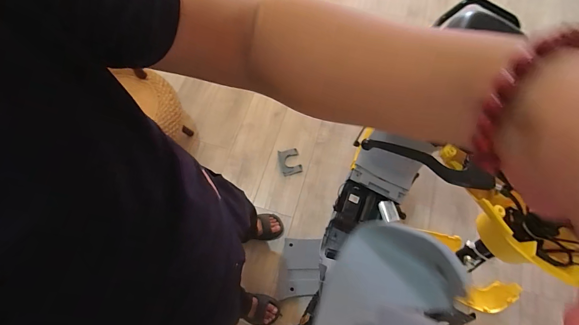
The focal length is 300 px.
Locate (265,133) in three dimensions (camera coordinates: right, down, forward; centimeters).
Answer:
(-12.3, -14.5, 154.0)

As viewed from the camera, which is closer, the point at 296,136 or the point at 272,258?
the point at 272,258

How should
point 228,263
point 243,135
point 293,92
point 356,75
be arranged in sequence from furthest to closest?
point 243,135 → point 228,263 → point 293,92 → point 356,75

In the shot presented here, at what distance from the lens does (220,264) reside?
0.432m

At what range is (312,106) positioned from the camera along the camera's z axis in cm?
25.5

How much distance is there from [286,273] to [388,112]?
1.221m

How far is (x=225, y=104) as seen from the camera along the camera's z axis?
62.80 inches

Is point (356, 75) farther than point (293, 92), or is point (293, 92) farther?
point (293, 92)

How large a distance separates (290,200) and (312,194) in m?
0.106

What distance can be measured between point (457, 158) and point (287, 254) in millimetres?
1009

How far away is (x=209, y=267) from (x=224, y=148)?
3.734 feet

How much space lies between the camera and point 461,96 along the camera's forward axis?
6.08 inches

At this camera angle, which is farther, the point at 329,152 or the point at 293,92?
the point at 329,152

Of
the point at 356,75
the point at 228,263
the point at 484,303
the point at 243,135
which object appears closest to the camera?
the point at 356,75

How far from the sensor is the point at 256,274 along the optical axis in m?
1.338

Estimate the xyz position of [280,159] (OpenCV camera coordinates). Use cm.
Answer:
(-4.4, -1.5, 149.2)

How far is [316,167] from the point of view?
57.55 inches

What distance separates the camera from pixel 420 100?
181 mm

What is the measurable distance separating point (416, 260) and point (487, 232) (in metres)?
0.363

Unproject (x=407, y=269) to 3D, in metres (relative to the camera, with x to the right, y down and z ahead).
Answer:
(0.088, 0.080, 0.226)

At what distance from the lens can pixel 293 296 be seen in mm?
1289

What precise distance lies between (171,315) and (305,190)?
107.3 centimetres

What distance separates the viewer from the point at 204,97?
1.595m
